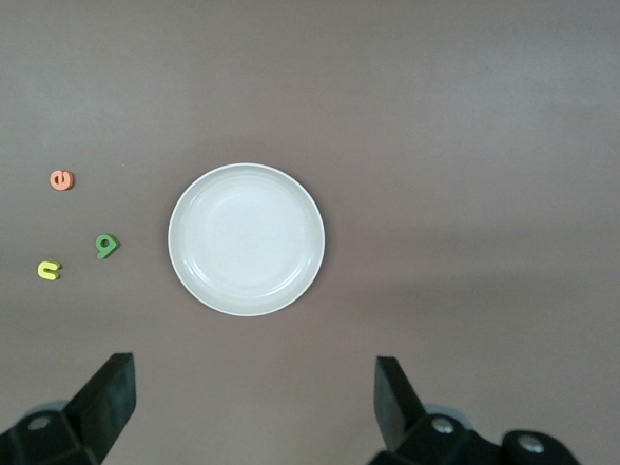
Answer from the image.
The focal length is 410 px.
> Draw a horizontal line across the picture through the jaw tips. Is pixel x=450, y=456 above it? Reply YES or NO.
NO.
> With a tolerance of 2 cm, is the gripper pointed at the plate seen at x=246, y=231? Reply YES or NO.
NO
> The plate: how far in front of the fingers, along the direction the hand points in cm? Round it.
38 cm forward.
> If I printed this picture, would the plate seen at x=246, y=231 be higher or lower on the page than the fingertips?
Higher.
